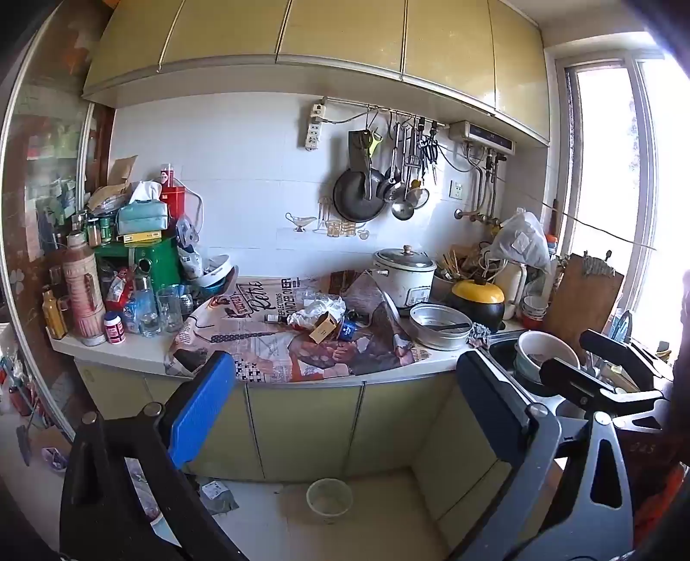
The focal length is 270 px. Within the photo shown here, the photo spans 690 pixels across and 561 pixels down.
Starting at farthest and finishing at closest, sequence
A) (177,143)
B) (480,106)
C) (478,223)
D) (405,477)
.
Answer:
(478,223) > (405,477) > (177,143) > (480,106)

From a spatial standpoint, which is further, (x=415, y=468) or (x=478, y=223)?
(x=478, y=223)

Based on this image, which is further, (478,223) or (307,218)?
(478,223)

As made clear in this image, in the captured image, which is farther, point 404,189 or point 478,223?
point 478,223

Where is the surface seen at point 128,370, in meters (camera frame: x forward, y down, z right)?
(0.542, 0.270, -0.632)

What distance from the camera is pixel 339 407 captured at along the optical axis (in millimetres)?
739

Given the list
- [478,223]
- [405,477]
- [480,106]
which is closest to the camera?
[480,106]

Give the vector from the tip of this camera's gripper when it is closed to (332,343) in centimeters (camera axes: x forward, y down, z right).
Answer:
(63.9, 15.9, -3.9)

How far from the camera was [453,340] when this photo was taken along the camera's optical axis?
2.518 feet

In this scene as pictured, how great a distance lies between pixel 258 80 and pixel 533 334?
4.497 feet

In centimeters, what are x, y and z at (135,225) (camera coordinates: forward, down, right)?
(69.3, -18.2, -73.0)

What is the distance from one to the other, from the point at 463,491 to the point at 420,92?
4.560 feet

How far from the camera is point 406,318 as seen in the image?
3.165ft

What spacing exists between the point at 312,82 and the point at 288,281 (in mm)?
811

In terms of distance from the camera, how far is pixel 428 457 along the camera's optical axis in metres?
0.883

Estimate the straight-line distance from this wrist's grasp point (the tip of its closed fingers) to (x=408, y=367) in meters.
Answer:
0.644

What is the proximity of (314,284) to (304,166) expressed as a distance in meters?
0.503

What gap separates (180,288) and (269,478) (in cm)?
84.8

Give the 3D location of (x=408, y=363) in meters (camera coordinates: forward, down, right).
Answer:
(0.710, 0.240, 0.177)

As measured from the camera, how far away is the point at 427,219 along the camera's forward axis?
1188mm

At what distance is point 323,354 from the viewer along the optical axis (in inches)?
28.16

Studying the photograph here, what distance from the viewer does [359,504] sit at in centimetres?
82.2

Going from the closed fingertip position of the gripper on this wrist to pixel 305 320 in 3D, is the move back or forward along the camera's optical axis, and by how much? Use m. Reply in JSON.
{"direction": "forward", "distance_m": 0.682}

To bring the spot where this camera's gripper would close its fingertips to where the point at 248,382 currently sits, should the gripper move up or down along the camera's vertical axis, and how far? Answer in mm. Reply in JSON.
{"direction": "down", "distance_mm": 245}

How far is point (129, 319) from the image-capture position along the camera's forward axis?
0.596 metres

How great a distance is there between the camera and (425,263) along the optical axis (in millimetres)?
949

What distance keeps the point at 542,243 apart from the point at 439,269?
1.621 feet
